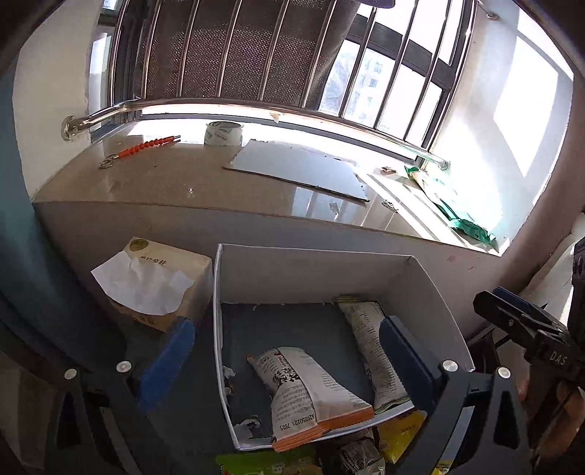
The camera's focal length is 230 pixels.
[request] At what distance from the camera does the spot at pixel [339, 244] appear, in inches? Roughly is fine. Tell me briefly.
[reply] The range from the camera to the spot at pixel [339, 244] is 14 in.
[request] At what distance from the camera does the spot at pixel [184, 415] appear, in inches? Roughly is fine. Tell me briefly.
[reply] The range from the camera to the spot at pixel [184, 415] is 8 in.
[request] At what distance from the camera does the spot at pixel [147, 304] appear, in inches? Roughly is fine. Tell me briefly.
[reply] The range from the camera to the spot at pixel [147, 304] is 8 in.
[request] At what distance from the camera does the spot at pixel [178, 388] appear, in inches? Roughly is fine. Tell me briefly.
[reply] The range from the camera to the spot at pixel [178, 388] is 9 in.
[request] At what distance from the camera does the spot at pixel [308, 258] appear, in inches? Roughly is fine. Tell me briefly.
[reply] The range from the camera to the spot at pixel [308, 258] is 11 in.
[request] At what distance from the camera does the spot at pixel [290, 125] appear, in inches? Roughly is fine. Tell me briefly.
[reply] The range from the camera to the spot at pixel [290, 125] is 27 in.
